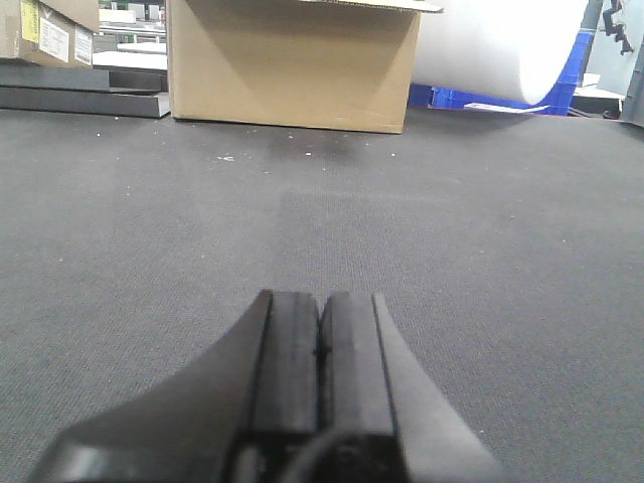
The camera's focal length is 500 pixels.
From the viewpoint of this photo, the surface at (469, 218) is 576 millimeters away.
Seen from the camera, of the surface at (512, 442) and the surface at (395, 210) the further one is the surface at (395, 210).
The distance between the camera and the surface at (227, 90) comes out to 895 millimeters.
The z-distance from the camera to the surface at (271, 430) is 73 millimeters.
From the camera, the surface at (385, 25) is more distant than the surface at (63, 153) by 205 millimeters.
